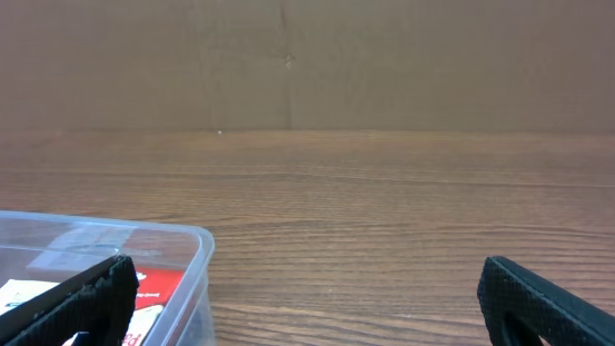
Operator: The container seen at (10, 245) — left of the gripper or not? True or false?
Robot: True.
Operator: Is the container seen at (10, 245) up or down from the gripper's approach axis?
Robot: Down.
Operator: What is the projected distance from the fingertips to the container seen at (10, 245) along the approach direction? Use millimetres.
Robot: 159 millimetres.
